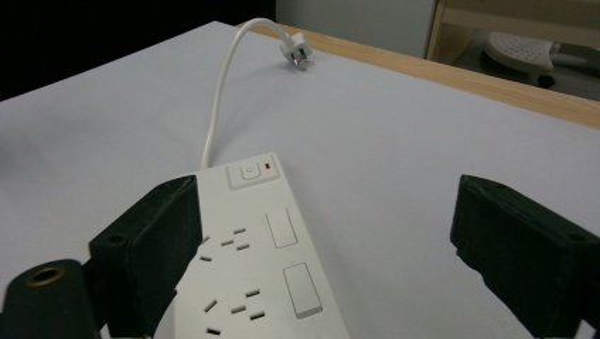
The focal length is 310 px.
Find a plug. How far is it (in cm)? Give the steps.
Pixel: (296, 50)
Opposite edges: (286, 38), (306, 58)
Size in the image = sqrt((306 - 286)**2 + (58 - 38)**2) = 28 px
True size ~ 3.5 cm
Depth = focal length * true size / size in the image = 310 * 3.5 / 28 = 38.8 cm
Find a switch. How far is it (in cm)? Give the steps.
Pixel: (300, 286)
Opposite edges: (294, 266), (310, 314)
Size in the image = sqrt((310 - 294)**2 + (314 - 266)**2) = 51 px
True size ~ 2.8 cm
Depth = focal length * true size / size in the image = 310 * 2.8 / 51 = 17.0 cm
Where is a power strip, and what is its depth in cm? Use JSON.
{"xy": [255, 291], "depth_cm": 17.0}
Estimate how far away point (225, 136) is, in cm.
31.4
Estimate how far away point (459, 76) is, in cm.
39.2
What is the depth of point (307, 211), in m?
0.24
